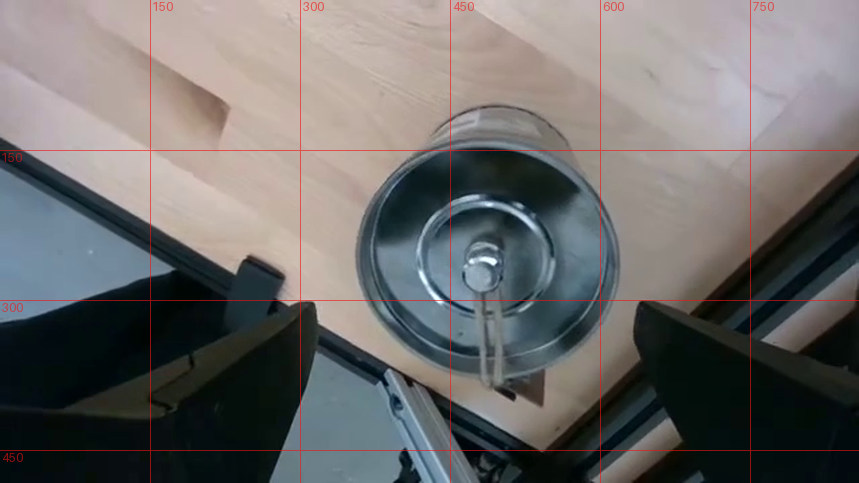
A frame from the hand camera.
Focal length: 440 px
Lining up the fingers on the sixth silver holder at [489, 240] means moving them 0.2 inches right and 0.6 inches up.
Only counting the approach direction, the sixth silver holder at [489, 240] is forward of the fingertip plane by 0.6 inches.
